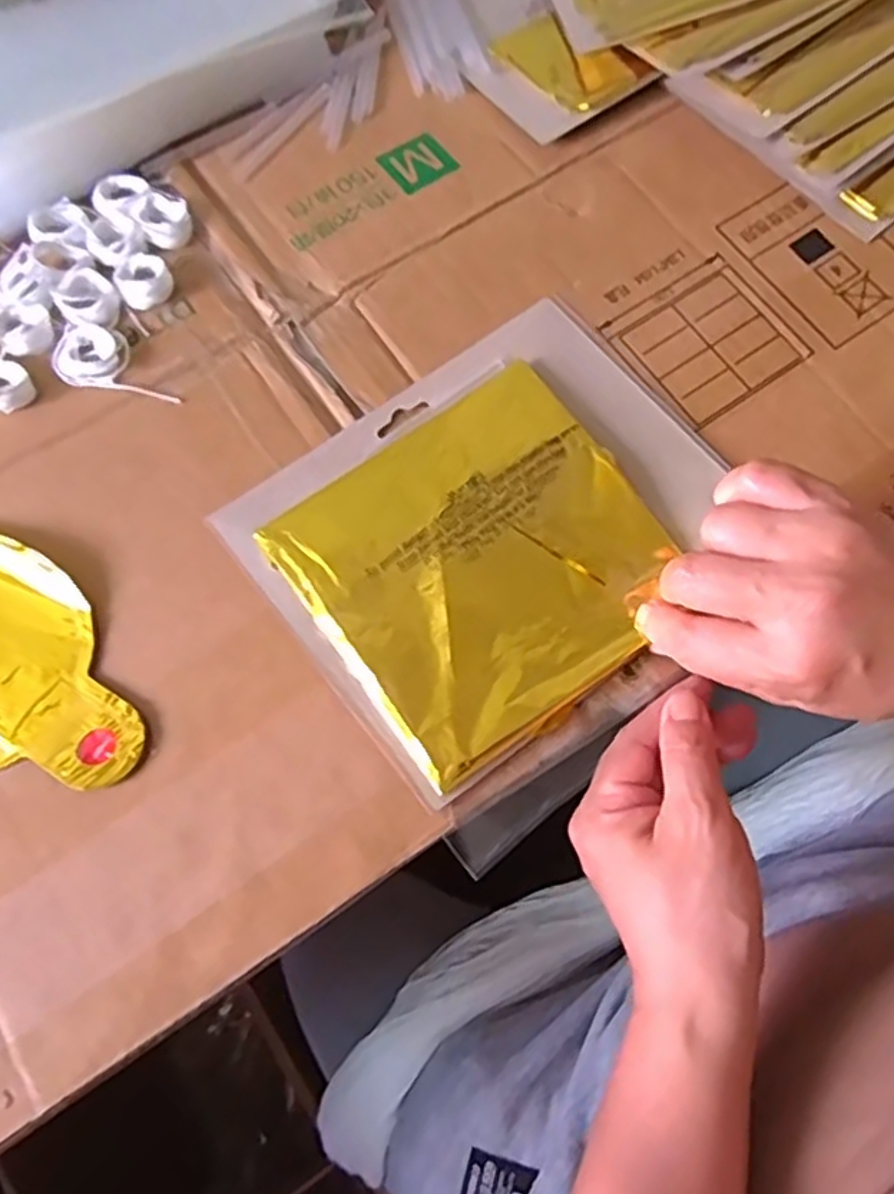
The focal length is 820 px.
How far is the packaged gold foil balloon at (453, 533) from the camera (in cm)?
35.8
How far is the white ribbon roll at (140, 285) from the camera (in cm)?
39.8
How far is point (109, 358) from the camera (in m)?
0.389
